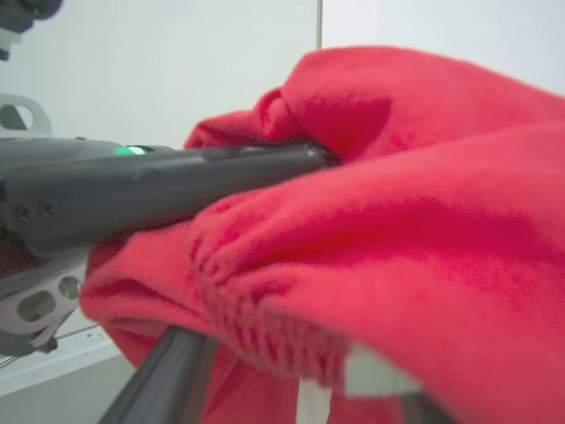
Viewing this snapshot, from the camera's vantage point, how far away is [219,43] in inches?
24.50

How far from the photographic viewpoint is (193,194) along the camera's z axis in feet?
0.24

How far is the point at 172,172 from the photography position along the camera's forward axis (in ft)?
0.23

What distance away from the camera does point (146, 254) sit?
72 millimetres
